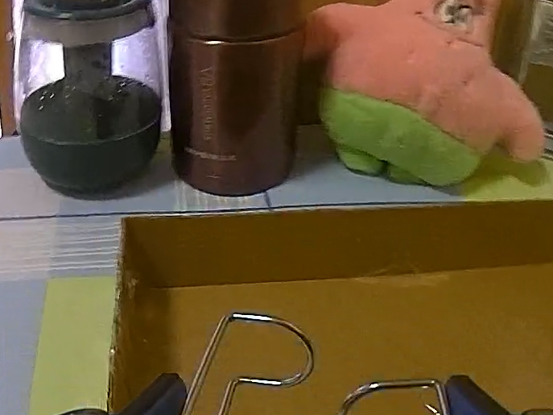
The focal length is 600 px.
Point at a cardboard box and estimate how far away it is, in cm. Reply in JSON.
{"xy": [483, 292], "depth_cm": 43.5}
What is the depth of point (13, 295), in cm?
38.2
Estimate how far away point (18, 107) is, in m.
0.437
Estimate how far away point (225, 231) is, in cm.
38.6
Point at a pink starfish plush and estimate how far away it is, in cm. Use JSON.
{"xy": [415, 52], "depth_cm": 46.2}
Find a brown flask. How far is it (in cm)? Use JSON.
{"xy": [237, 16], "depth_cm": 41.6}
